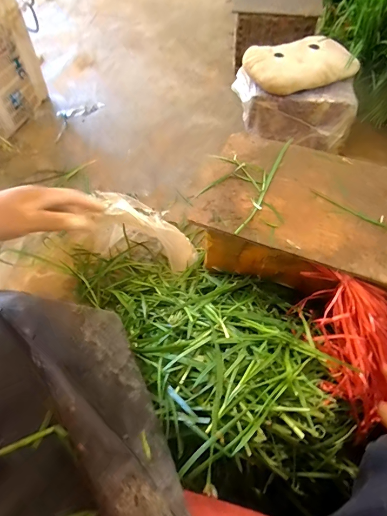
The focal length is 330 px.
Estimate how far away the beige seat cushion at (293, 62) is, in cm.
116.4
